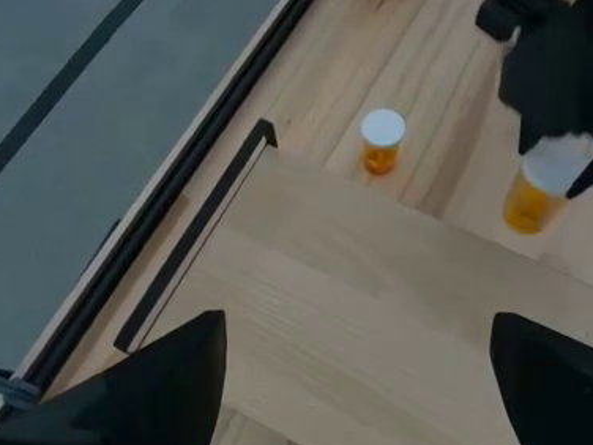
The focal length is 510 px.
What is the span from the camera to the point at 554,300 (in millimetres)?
360

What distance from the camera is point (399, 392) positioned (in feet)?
1.124

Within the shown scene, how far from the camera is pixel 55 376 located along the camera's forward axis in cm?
51.2

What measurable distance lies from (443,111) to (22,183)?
1.407 meters

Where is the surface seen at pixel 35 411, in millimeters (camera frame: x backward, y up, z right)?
(-64, -24, -33)

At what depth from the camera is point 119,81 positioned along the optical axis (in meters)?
1.739

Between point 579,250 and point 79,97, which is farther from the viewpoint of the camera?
point 79,97

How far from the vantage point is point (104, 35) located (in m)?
1.829

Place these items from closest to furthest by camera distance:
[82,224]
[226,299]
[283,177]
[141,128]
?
1. [226,299]
2. [283,177]
3. [82,224]
4. [141,128]

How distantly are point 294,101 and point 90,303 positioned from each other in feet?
1.075

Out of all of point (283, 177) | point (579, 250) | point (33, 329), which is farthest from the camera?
point (33, 329)

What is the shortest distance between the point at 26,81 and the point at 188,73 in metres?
0.549

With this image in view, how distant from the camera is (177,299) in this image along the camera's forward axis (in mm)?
383

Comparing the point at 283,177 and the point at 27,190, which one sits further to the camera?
the point at 27,190

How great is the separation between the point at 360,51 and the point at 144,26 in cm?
140.4

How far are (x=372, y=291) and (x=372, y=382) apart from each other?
0.066 m

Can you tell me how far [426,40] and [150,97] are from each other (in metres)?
1.235

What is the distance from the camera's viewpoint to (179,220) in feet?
1.890

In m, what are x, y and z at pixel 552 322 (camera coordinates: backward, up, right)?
(-0.354, -0.072, 0.185)

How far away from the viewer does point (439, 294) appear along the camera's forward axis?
0.370m

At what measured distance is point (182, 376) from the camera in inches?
3.05

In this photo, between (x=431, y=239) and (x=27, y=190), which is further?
(x=27, y=190)

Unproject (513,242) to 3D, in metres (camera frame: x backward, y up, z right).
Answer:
(-0.536, -0.021, 0.233)
